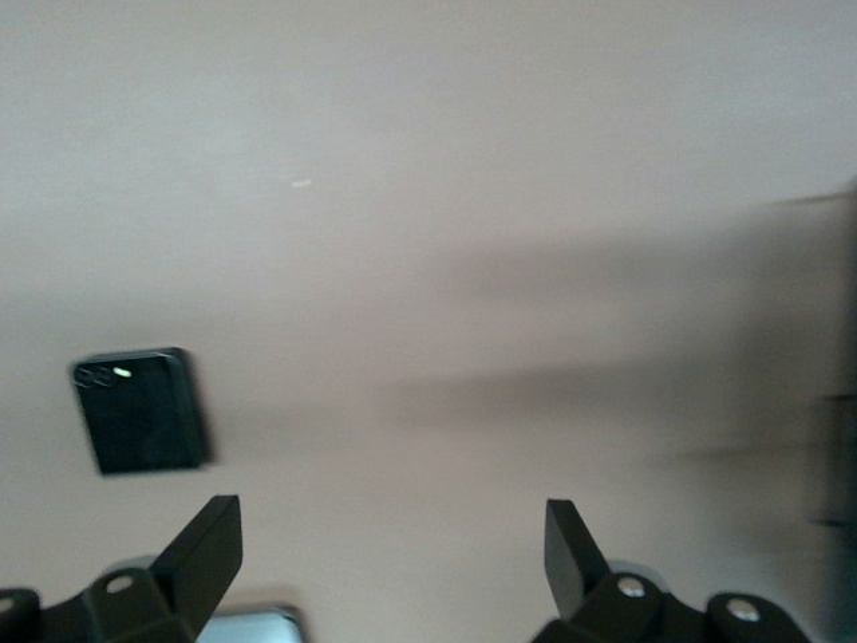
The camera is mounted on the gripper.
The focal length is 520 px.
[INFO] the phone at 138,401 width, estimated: 2.9 inches
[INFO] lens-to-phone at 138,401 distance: 12.9 inches
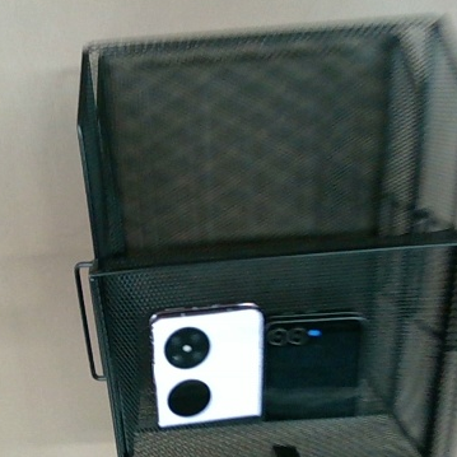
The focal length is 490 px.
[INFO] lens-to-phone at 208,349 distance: 13.2 inches
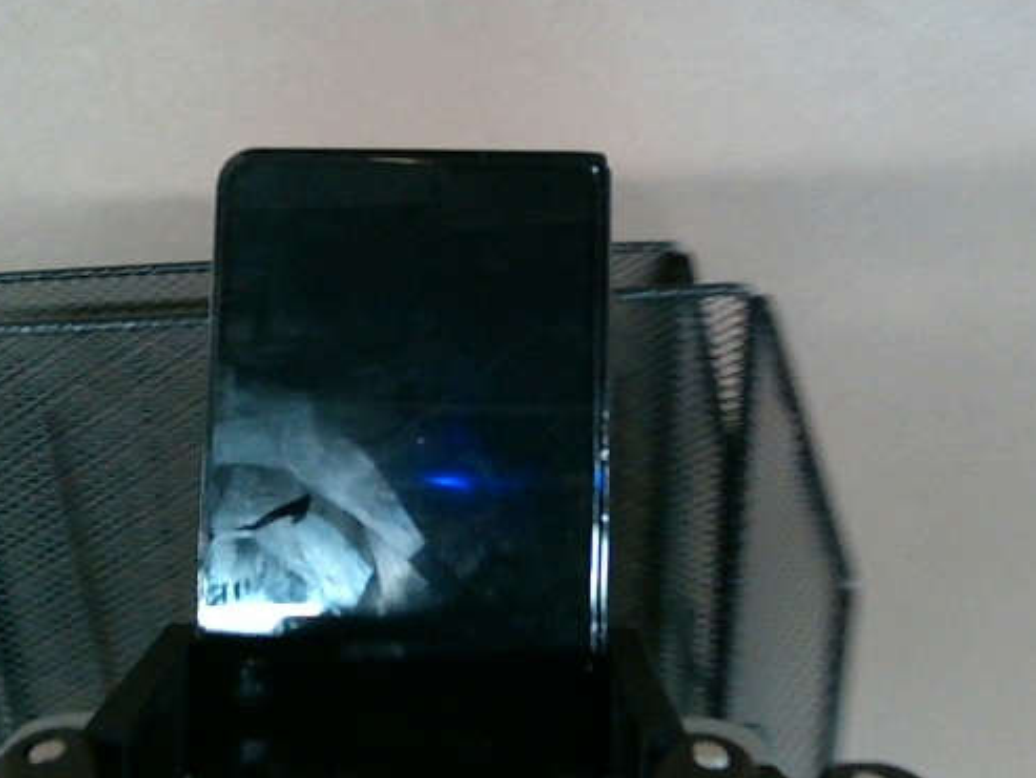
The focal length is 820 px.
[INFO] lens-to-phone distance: 5.6 inches
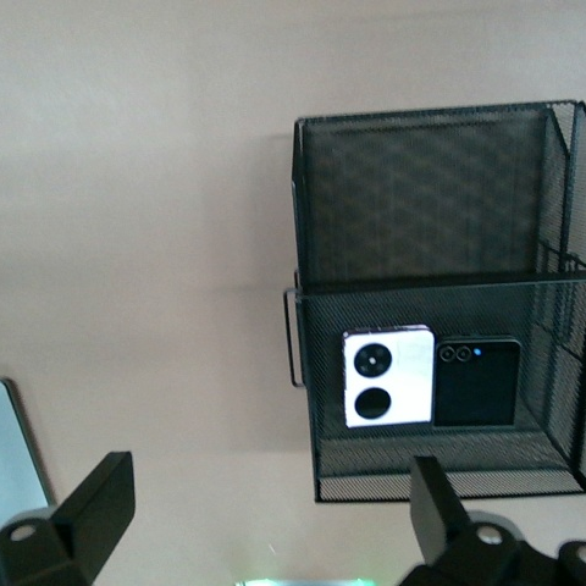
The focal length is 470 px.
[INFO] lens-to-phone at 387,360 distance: 15.4 inches
